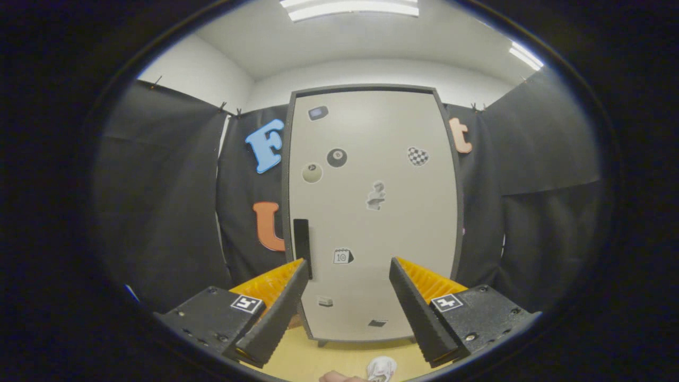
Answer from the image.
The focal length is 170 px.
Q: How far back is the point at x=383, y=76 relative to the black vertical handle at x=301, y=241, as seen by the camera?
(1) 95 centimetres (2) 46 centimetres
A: (1)
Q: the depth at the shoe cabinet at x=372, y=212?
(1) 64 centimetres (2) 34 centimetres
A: (2)
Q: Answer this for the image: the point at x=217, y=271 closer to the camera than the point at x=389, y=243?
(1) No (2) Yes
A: (1)
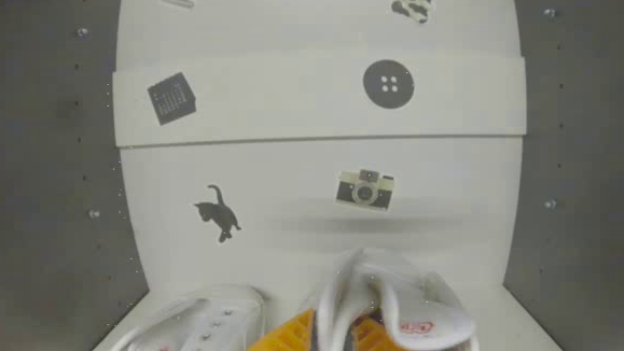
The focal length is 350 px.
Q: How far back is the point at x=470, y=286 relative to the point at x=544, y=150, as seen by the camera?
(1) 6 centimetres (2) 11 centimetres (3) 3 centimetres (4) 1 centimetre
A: (1)
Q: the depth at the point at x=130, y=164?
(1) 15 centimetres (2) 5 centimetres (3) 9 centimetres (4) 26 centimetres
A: (4)
